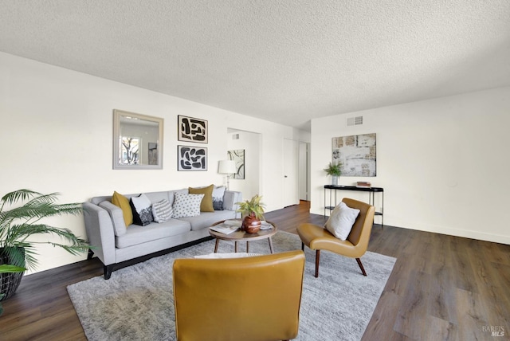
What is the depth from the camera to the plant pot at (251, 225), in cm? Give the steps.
Edges: (251, 214), (251, 234)
Actual span parallel to the image plane ≈ 23.0 cm
Span in pixels = 234 - 214 = 20 px
Focal length ≈ 210 px
Distance from the camera = focal length × actual span / span in pixels = 210 × 23.0 / 20 = 241.5 cm
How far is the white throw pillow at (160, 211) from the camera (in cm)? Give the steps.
Edges: (162, 199), (162, 222)
Actual span parallel to the image plane ≈ 32.9 cm
Span in pixels = 222 - 199 = 23 px
Distance from the camera = focal length × actual span / span in pixels = 210 × 32.9 / 23 = 300.4 cm
